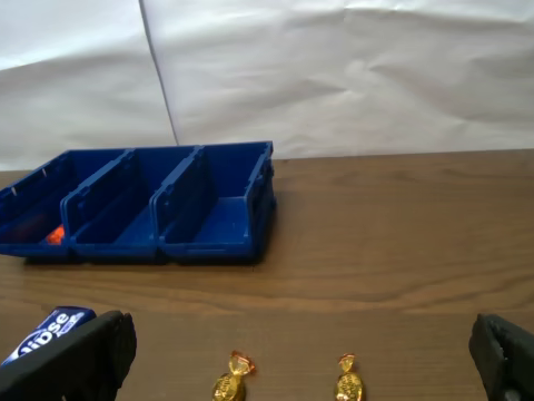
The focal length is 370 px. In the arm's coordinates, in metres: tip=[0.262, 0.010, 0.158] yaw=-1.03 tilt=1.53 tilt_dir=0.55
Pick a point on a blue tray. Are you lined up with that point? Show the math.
Blue tray: pixel (219, 227)
Going straight down, the gripper lands: below the picture
Error right in the picture ≈ -0.129 m
Error up in the picture ≈ 0.300 m
Picture right, in the arm's axes = (cos(yaw), sin(yaw)) = (cos(-1.03), sin(-1.03)) = (0.515, -0.857)
Picture up, in the arm's axes = (-sin(yaw), cos(yaw)) = (0.857, 0.515)
Move = error right × picture right + error up × picture up = -0.129 × (0.515, -0.857) + 0.300 × (0.857, 0.515) = (0.191, 0.265) m
Target = tip + move = (0.262, 0.010) + (0.191, 0.265) = (0.453, 0.275) m
Distance to move = √(0.191² + 0.265²) = 0.327 m
Lined up (within 0.02 m)? 0.327 ≥ 0.02, so no
